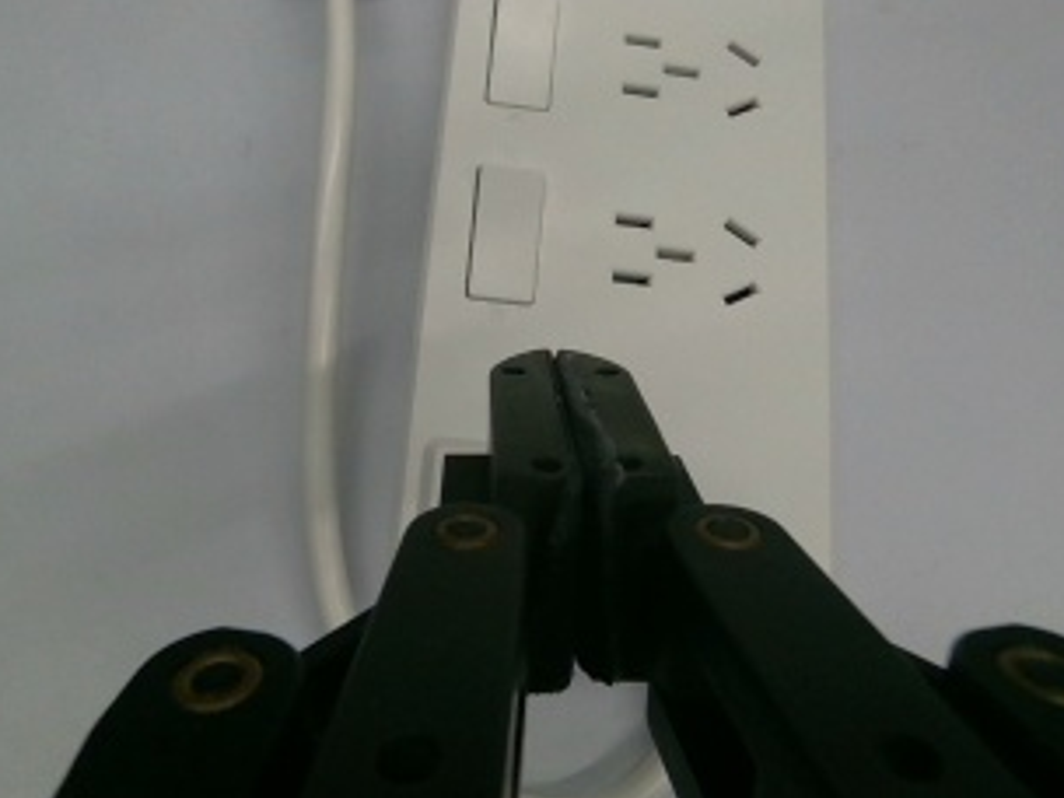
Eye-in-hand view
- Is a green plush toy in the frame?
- no
- Could you estimate how far the power strip at 775,341 is from the camera, in m?
- Approximately 0.155 m.
- Point to a rocker switch.
- 505,236
